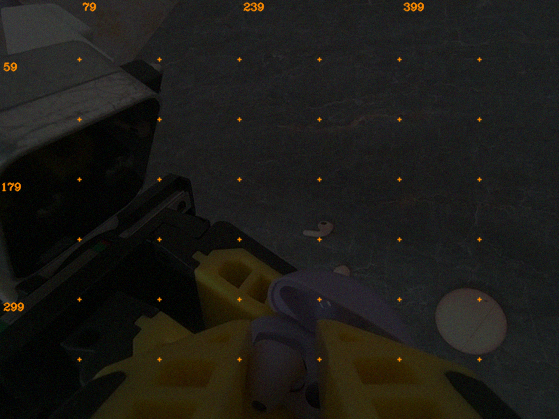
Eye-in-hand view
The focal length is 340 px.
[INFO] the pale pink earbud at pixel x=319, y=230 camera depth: 34.8 cm
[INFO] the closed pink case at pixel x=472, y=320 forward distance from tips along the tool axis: 12.6 cm
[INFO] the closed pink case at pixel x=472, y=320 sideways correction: 14.4 cm right
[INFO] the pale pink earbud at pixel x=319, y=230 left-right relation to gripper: right
